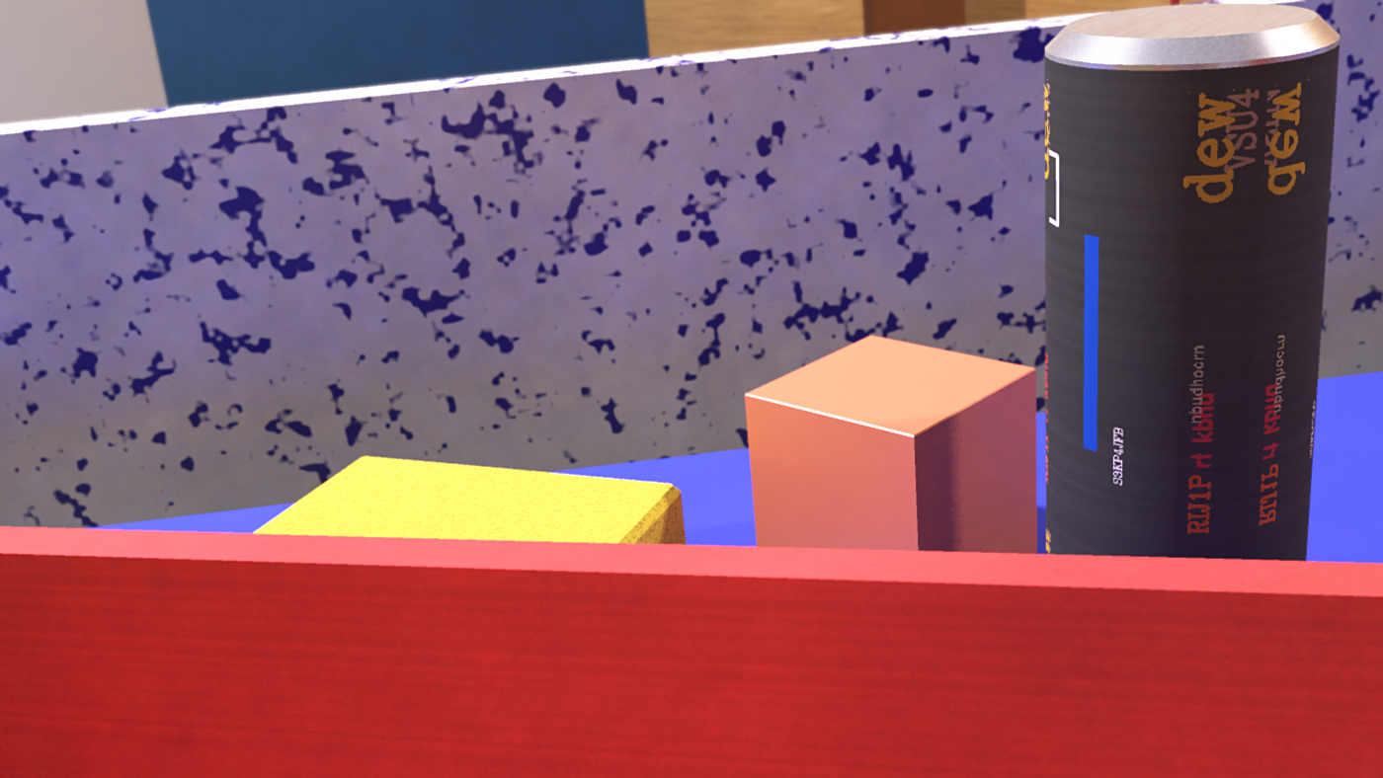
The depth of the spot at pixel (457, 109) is 0.488 meters.
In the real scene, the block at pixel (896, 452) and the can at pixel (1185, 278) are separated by 0.079 meters, point to point.
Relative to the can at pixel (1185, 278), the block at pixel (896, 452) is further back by 0.054 meters.
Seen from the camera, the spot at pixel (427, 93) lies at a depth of 0.486 meters.
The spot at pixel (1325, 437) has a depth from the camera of 0.422 meters.
